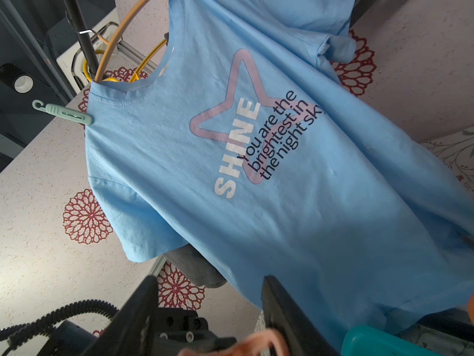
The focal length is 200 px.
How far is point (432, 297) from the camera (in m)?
0.29
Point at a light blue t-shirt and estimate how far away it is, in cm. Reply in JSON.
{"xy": [241, 160], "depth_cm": 30.2}
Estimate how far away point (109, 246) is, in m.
0.65
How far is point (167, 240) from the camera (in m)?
0.31
